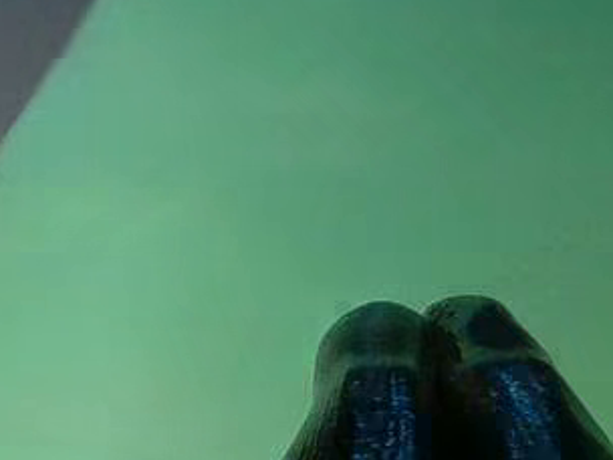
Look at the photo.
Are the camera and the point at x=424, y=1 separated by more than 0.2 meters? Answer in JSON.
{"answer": true}
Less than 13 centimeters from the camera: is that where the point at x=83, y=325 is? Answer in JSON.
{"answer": false}
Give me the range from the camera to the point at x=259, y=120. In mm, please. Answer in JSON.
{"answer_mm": 242}
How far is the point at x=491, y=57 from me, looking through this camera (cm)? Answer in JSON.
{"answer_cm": 27.4}
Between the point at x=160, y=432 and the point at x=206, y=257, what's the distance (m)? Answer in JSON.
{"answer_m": 0.049}
